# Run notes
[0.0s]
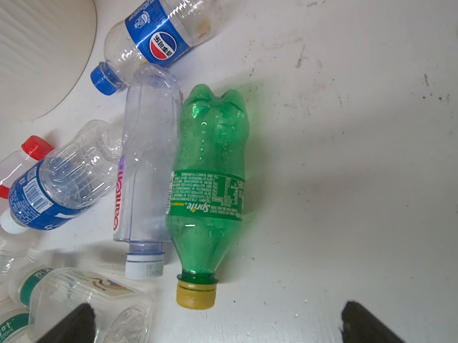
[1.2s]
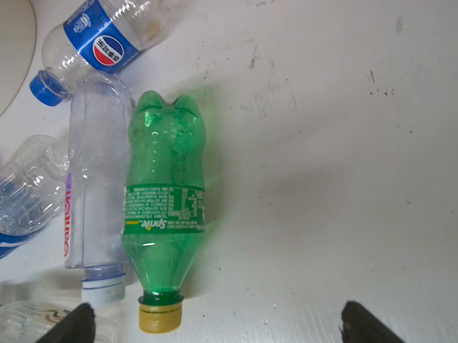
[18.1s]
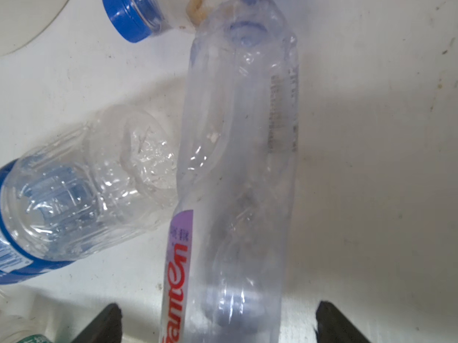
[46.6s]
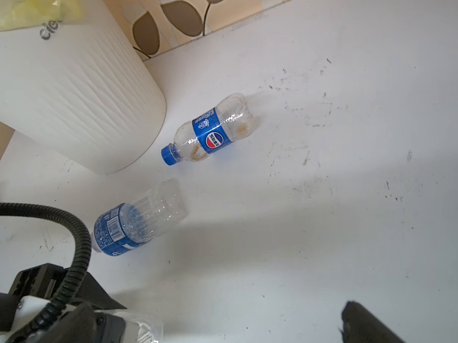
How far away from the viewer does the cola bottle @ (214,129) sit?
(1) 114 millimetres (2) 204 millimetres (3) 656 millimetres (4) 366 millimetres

4

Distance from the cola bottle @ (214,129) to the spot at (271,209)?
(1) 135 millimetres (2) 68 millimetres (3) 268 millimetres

1

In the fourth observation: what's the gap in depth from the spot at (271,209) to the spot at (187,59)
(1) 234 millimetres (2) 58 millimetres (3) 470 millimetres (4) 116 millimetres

1

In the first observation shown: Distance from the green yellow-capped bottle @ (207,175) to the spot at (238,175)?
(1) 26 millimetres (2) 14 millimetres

1

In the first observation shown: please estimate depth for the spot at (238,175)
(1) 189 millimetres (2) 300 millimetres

1

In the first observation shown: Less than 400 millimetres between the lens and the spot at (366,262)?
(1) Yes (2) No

1

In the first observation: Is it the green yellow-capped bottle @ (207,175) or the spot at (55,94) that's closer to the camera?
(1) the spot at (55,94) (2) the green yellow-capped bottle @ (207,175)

2

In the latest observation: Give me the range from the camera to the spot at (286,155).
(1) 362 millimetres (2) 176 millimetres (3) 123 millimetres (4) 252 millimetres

1

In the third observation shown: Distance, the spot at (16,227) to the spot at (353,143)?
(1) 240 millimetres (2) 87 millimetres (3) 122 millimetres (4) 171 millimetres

4

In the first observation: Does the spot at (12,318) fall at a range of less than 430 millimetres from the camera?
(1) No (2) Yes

2

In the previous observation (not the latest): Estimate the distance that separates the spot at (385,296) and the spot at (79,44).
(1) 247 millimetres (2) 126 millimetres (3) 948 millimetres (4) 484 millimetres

1

